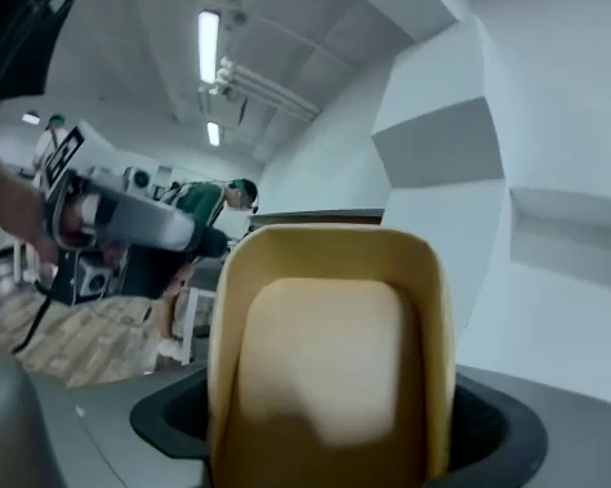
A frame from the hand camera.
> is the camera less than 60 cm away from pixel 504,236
Yes.
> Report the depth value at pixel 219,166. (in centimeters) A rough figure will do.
Approx. 467 cm.
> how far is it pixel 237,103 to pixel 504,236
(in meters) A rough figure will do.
Approx. 3.53 m.
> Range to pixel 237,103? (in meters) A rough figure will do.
Approx. 2.68 m.
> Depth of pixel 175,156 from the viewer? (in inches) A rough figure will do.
Approx. 168 in.
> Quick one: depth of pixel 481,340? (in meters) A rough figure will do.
Approx. 0.36 m.
